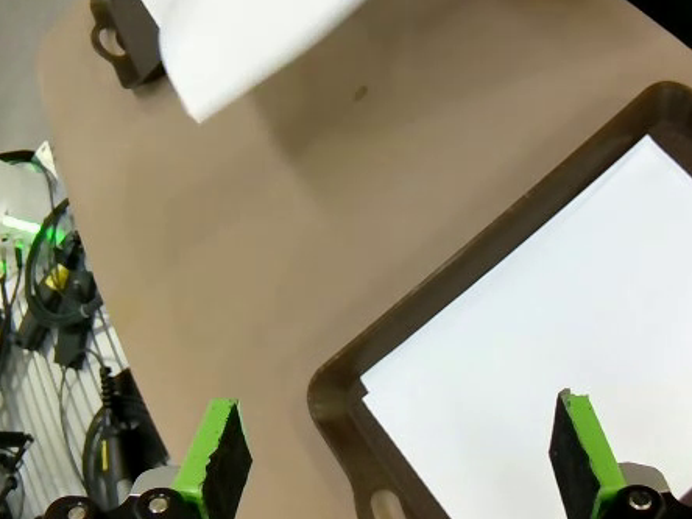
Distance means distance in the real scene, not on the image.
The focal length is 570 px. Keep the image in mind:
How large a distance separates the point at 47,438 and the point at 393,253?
2.182ft

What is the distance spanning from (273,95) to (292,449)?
1.129 feet

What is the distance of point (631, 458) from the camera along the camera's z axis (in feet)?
1.120

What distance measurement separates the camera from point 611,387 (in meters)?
0.360

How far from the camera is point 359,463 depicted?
41.1cm

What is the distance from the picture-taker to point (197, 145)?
0.590 meters

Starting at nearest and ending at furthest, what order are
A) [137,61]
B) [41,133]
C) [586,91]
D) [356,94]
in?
[586,91] → [356,94] → [137,61] → [41,133]

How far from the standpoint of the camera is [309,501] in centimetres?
43.8

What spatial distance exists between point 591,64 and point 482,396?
0.950ft

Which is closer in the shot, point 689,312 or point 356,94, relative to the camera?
point 689,312

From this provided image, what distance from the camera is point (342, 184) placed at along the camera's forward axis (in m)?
0.498

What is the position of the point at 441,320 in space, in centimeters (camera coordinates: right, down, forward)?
(7.3, 4.7, 42.5)

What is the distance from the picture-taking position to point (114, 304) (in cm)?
58.6

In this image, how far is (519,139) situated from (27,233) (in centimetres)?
78.7

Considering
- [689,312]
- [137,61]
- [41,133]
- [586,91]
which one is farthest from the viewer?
[41,133]

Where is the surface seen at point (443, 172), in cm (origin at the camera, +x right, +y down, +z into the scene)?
(8.1, -7.3, 46.0)

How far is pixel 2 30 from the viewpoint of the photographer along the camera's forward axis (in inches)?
110.80

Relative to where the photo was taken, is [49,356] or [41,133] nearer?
[49,356]

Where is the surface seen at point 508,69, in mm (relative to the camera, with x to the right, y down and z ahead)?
(140, -166, 458)

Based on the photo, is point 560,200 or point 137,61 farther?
point 137,61

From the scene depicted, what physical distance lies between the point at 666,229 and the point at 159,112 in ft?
1.801

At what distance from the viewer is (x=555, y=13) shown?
1.484ft

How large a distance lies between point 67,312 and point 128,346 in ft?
0.937
